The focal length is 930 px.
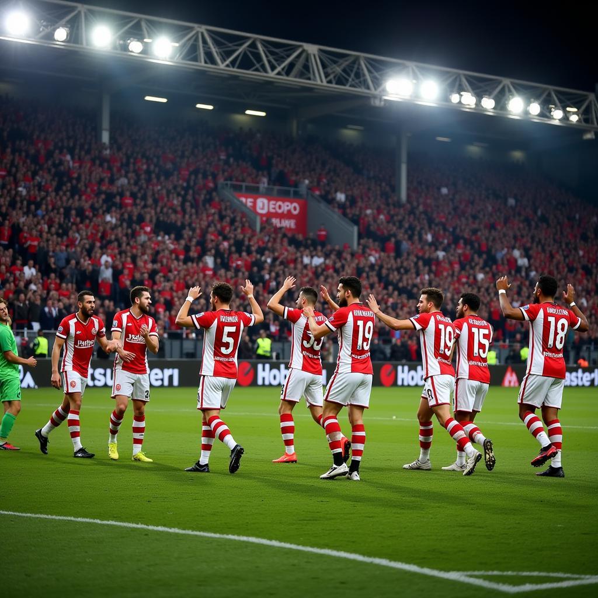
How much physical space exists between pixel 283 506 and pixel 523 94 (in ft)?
126

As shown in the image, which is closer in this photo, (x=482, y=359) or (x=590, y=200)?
(x=482, y=359)

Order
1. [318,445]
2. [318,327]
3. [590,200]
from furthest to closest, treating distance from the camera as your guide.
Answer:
[590,200], [318,445], [318,327]

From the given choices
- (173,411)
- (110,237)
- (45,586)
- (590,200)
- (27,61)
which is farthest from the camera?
(590,200)

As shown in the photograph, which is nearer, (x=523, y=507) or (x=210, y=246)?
(x=523, y=507)

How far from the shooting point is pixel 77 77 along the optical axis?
1657 inches

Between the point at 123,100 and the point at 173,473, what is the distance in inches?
1451

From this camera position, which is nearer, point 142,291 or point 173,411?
point 142,291

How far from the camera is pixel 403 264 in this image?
4119 centimetres

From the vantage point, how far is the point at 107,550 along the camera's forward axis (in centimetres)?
666

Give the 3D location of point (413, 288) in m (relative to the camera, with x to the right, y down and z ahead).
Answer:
(4.91, -0.46, 40.09)

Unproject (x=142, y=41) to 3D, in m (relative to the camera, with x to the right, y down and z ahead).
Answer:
(-5.77, -9.47, 34.34)

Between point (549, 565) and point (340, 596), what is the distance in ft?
5.40

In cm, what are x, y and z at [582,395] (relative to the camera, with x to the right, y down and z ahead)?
(972, 329, 3200)

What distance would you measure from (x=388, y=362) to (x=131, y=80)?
17.2m

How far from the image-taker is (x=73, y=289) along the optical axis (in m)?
29.8

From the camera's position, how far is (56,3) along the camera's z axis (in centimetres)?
3225

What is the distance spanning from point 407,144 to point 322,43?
9.46 meters

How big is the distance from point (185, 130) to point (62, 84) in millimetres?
5961

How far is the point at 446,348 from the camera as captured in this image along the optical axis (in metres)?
11.5

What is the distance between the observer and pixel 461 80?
4447 centimetres

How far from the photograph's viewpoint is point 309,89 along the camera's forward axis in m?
42.7

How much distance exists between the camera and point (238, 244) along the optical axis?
37.3 meters
